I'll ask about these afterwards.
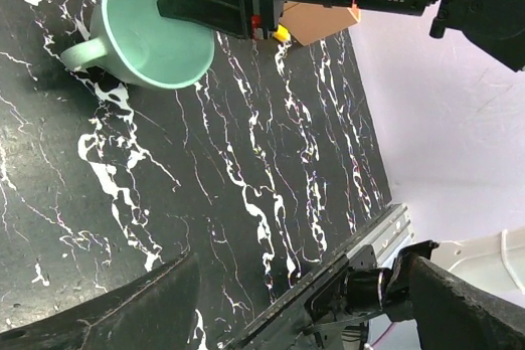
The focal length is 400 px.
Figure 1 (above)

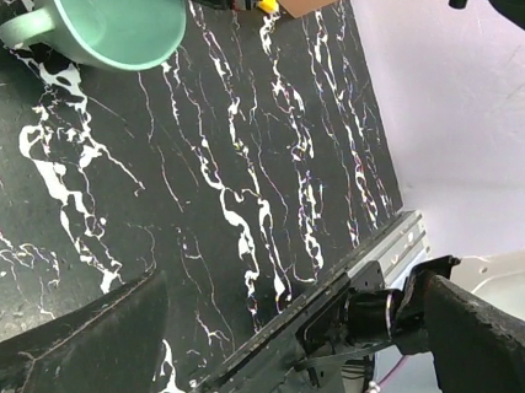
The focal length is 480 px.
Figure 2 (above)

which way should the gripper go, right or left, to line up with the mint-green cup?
left
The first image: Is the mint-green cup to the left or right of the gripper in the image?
left
